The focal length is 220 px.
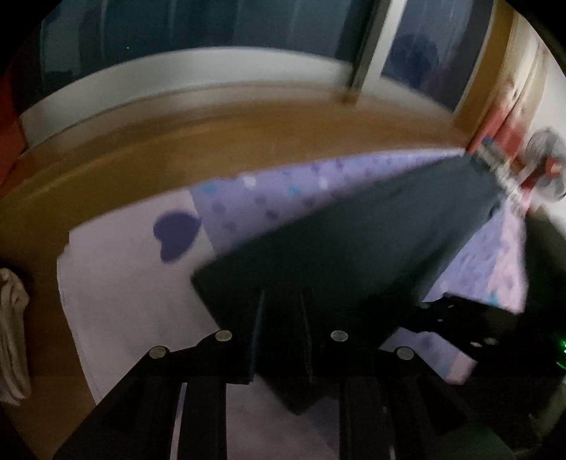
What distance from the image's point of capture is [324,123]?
0.713 ft

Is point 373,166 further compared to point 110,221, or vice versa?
point 373,166

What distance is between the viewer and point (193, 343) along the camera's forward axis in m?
0.12

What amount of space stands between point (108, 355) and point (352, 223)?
22.9 centimetres

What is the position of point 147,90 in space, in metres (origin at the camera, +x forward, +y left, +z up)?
(0.186, 0.162, 0.184)

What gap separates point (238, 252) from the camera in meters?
0.16

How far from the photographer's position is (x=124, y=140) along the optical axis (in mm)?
126

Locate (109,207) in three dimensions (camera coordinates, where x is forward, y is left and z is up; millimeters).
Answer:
(148, 149, 28)

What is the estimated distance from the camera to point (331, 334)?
0.255ft

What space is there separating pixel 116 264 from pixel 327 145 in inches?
9.99

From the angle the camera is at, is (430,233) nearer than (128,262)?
No

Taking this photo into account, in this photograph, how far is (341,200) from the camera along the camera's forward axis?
0.21 m

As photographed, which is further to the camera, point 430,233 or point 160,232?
point 430,233

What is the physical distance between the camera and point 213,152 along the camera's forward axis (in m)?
0.18

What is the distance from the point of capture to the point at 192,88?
215 mm

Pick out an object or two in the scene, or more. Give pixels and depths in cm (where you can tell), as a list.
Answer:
- dark teal garment (371,240): 19.1 cm
- wooden floor strip (247,134): 18.2 cm
- pale cloth (12,336)
- fan (546,166)
- purple dotted bedsheet (283,191): 20.6 cm

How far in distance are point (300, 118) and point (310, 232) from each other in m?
0.12

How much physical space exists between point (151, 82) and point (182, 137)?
0.459ft
